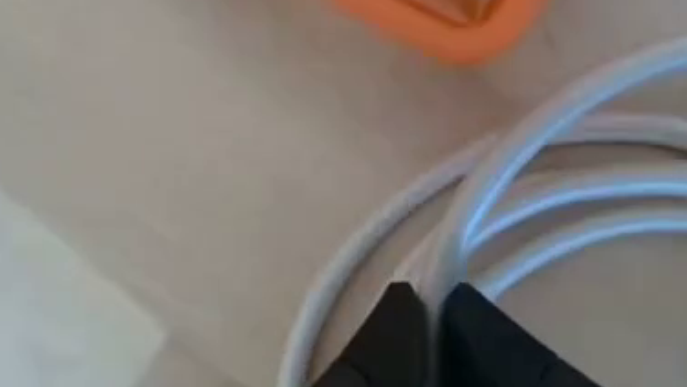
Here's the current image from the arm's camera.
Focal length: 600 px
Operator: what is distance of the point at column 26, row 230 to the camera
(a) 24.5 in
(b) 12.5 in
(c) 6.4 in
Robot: c
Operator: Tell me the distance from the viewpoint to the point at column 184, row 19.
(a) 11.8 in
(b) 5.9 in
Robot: b
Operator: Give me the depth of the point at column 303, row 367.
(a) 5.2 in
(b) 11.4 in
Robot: a
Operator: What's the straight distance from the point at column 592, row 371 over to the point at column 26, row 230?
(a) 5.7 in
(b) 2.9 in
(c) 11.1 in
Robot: a
